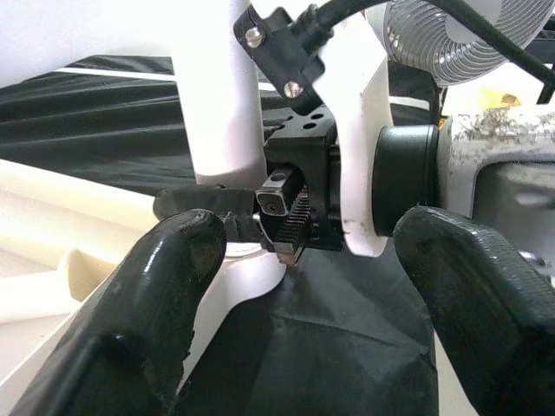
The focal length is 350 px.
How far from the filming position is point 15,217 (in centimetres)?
24.7

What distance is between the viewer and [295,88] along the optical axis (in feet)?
0.37

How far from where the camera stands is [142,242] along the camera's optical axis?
7.5 cm

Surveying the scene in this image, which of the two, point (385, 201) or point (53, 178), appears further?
point (53, 178)

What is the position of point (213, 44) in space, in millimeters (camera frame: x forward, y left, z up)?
(134, 25, 63)

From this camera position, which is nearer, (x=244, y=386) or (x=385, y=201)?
(x=385, y=201)

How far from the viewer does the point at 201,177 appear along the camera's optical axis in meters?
0.17

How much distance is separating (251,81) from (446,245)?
0.11 m

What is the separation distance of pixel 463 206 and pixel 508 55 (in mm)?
56

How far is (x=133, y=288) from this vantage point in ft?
0.20

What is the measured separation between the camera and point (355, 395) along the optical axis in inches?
6.60

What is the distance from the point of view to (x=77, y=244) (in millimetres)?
218

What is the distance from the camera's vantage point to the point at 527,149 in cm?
9.5

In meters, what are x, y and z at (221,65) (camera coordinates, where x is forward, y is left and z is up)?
(0.140, 0.023, 0.057)

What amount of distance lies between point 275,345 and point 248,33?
15.3cm

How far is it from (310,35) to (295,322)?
15.4 cm
